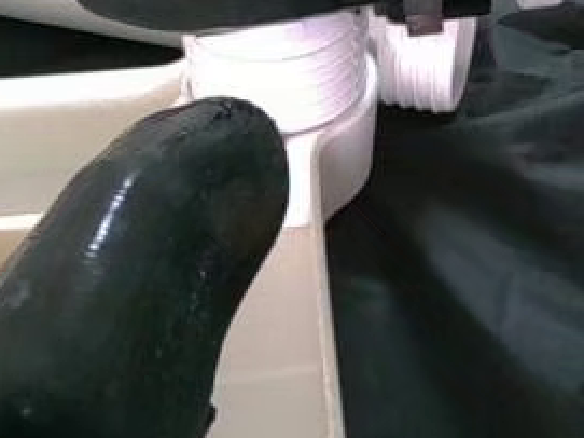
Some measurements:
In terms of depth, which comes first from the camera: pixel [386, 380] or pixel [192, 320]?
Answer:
pixel [192, 320]
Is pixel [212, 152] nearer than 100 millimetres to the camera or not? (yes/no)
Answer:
Yes
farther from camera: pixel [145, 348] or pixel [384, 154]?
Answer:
Pixel [384, 154].
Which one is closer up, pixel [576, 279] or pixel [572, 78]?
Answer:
The closer one is pixel [576, 279].
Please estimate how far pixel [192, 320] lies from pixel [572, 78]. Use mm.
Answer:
About 276 millimetres.
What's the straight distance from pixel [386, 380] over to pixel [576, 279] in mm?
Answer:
Somewhere around 65 millimetres.
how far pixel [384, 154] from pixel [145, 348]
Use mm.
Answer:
Roughly 229 millimetres.
